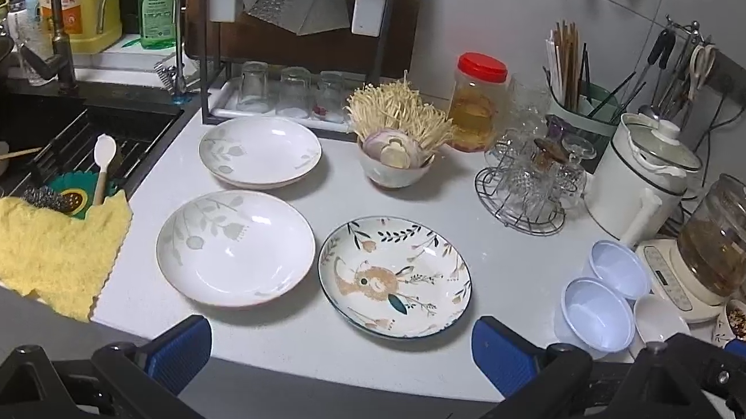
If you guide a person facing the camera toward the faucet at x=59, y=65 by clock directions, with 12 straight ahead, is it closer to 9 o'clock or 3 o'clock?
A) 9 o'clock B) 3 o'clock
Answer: B
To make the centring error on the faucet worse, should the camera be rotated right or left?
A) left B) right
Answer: B
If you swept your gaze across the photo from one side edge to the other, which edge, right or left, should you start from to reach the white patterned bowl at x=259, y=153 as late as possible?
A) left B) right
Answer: B
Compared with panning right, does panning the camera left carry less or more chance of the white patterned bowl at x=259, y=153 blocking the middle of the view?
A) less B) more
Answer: B
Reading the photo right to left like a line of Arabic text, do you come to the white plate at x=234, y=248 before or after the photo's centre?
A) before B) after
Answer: B
